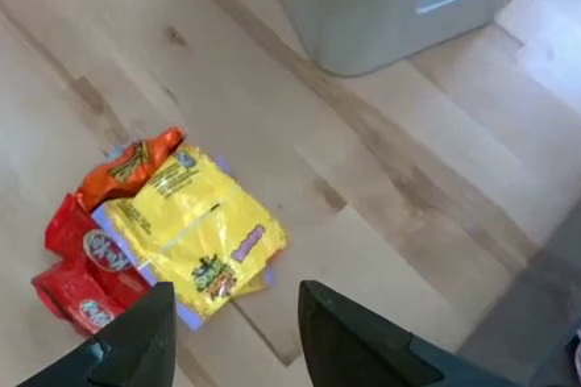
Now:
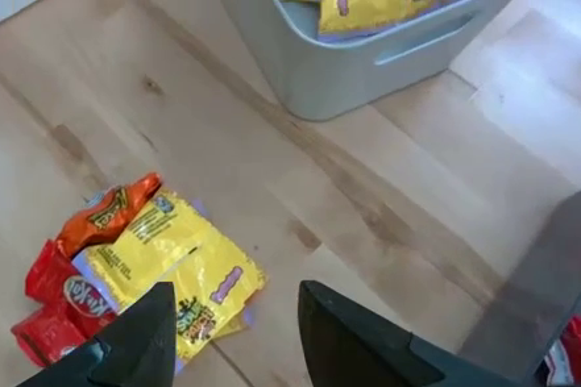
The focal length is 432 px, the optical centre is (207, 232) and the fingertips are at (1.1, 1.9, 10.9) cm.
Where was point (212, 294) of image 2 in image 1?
[233, 252]
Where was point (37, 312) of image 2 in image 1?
[57, 265]
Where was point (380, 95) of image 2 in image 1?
[416, 49]
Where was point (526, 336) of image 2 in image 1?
[558, 305]
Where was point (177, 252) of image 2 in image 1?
[198, 208]
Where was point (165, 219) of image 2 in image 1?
[187, 174]
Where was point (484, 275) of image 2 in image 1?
[517, 242]
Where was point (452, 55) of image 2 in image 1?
[498, 7]
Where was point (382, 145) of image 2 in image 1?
[416, 103]
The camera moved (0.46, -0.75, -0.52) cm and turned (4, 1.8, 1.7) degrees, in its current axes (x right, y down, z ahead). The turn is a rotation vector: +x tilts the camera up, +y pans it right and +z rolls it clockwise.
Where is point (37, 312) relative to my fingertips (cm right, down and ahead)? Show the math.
In image 1: (57, 265)
Lens distortion: small, but the shift is too small to rely on once the turn is undone
Depth by eye ≈ 24.0 cm
Right of the camera = (x - centre x) · depth / focal length = (37 - 207) · 24.0 / 432 = -9.4 cm
Down from the camera = (y - centre y) · depth / focal length = (312 - 232) · 24.0 / 432 = 4.4 cm
Offset = (right, down, depth) - fingertips = (-9.4, 4.4, 24.0) - (1.1, 1.9, 10.9) = (-10.5, 2.5, 13.1) cm
Between the fingers? no
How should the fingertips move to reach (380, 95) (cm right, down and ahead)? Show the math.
In image 1: (416, 49)
Lens distortion: small
With the camera's turn undone = (416, 49) rotated by (-4, -1.8, -1.7) degrees = (389, 80)
Disparity in y = 80 - 95 = -15 px
Pixels from centre = 80 - 232 = -152 px
Depth = (focal length · move down - pixels from centre · move ahead) / disparity = (432 · (-0.75) - (-152) · (-0.52)) / (-15) = (-324 - 79.04) / (-15) = -403.04 / (-15) = 26.9 cm
Right of the camera = (x - centre x) · depth / focal length = (380 - 207) · 26.9 / 432 = 10.8 cm
Down from the camera = (y - centre y) · depth / focal length = (95 - 232) · 26.9 / 432 = -8.5 cm
Offset = (right, down, depth) - fingertips = (10.8, -8.5, 26.9) - (1.1, 1.9, 10.9) = (9.7, -10.4, 16.0) cm
Between the fingers? no
